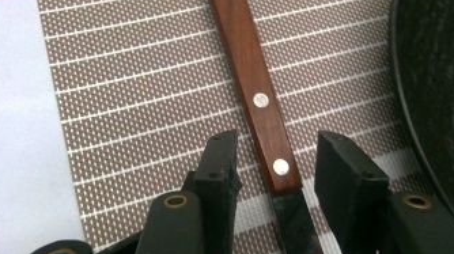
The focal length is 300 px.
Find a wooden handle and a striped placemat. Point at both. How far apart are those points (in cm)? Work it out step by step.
Wooden handle: at (229, 0), depth: about 12.3 cm
Striped placemat: at (148, 99), depth: about 12.2 cm
Offset across the image: about 5.4 cm
Depth offset = 12.3 - 12.2 = 0.1 cm
Total distance = sqrt(offset across the image^2 + depth offset^2) = sqrt(5.4^2 + 0.1^2) = 5.4 cm
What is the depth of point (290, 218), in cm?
11.1
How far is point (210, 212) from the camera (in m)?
0.073
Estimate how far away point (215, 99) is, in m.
0.125
